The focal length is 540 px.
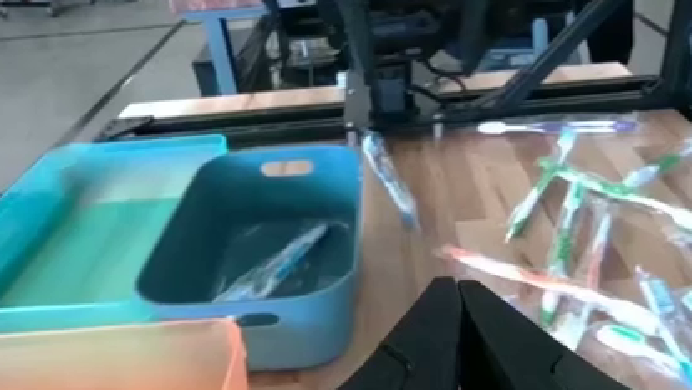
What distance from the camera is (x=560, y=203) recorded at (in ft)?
1.676

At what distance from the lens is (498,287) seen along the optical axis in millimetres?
423

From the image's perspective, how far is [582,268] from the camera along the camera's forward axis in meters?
0.422

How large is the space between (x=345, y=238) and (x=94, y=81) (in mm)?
3834

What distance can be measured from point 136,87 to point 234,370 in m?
3.642

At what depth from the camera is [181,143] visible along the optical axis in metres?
0.595

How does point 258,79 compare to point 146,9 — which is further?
point 146,9

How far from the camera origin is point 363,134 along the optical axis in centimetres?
68.0

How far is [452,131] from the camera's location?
2.226ft

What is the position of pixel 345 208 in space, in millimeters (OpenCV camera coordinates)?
(0, 13, 518)

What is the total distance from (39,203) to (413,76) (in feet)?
1.512

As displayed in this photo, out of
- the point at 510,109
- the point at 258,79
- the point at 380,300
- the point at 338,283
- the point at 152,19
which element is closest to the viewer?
the point at 338,283

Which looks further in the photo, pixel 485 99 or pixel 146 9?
pixel 146 9

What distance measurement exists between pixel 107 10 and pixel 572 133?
5732 millimetres

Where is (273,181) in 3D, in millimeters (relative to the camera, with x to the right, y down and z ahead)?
(-66, -12, 518)

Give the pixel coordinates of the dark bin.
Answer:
(269, 256)

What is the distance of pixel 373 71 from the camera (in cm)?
29.0

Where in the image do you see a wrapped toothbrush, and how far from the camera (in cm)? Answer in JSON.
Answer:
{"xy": [390, 183], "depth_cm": 57.0}

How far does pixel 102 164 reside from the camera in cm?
61.0
